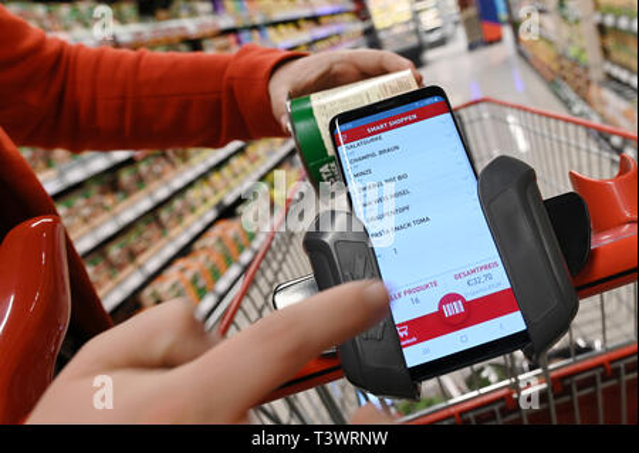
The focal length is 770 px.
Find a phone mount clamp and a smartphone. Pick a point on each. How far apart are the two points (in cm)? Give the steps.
Phone mount clamp: at (521, 253), depth ≈ 40.8 cm
Smartphone: at (429, 232), depth ≈ 41.1 cm
Difference across the image ≈ 5.0 cm
Depth difference = 41.1 - 40.8 = 0.3 cm
Distance = sqrt(difference across the image^2 + depth difference^2) = sqrt(5.0^2 + 0.3^2) = 5.0 cm
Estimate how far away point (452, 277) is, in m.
0.414
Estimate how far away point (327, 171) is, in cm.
45.2
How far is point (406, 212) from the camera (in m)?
0.411
